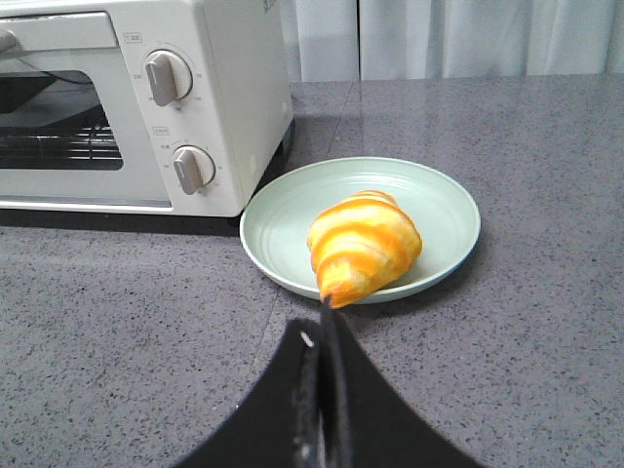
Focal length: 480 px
On which side should I place a label so it sits over the white toaster oven at (143, 106), right or left? Answer: left
If the bread at (365, 243) is pushed straight away from the white toaster oven at (143, 106), which way does the bread at (365, 243) slide in the image, left or right? Answer: right
If this photo were turned upside down, which would then appear higher in it: the bread at (365, 243) or the white toaster oven at (143, 106)? Answer: the bread
